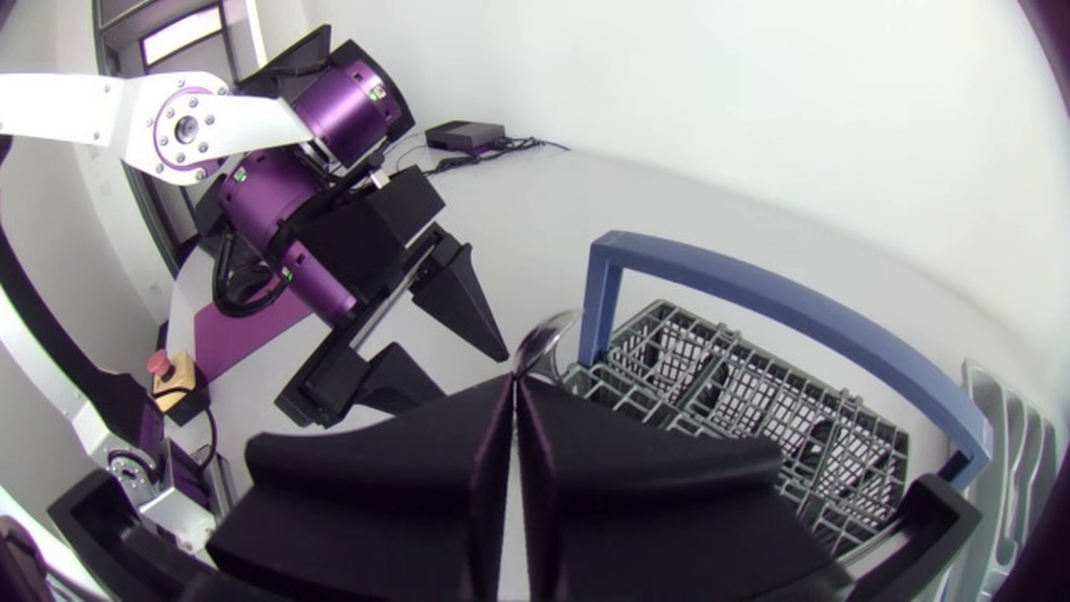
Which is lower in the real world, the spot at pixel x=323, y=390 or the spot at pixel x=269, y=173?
spot at pixel x=323, y=390

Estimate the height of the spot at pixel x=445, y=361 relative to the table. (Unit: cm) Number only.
0.0

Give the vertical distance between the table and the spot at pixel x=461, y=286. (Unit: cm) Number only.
15.6

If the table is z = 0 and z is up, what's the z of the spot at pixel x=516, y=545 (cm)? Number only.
0.0

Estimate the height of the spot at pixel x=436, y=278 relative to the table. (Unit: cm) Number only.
16.1

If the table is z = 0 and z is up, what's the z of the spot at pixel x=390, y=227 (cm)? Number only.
23.3

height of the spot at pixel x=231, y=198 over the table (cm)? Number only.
25.8

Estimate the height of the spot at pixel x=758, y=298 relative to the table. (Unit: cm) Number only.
21.7

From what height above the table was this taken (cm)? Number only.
29.8

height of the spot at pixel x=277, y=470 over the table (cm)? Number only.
25.8

